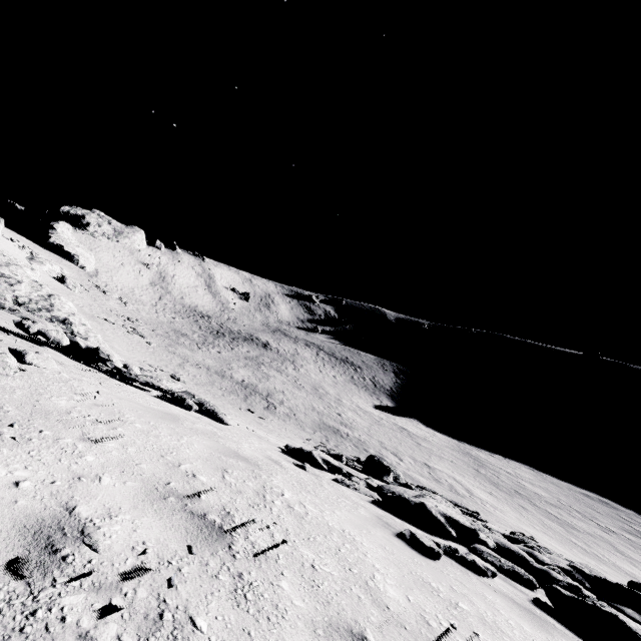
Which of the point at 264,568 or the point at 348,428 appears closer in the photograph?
the point at 264,568

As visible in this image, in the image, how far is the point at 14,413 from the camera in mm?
3162

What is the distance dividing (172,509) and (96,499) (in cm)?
58

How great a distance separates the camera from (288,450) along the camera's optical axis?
8.35m

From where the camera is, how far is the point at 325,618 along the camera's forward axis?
7.30 feet

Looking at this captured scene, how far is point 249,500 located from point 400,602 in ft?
5.48

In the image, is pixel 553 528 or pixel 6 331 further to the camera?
pixel 553 528

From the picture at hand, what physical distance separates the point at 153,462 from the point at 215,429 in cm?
338

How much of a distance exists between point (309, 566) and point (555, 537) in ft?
101

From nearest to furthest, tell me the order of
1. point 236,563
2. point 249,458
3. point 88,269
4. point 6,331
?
point 236,563 < point 249,458 < point 6,331 < point 88,269

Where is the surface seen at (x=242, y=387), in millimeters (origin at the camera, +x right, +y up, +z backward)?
(-8726, -7488, -36031)

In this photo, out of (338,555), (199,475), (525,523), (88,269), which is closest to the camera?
(338,555)

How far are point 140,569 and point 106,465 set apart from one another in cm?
129

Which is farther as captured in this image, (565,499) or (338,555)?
(565,499)

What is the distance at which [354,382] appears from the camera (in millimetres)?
66812

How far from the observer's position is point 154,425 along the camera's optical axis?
173 inches

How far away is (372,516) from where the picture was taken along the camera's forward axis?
507 cm

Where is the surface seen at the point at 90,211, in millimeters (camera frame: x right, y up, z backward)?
(-56210, 26574, -78375)

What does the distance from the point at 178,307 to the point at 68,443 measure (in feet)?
252

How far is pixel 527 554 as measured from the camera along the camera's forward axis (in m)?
7.09

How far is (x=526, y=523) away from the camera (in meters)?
24.5

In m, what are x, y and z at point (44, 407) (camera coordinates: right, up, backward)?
(-3.06, -0.96, -3.56)

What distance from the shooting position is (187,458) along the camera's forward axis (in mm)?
3809
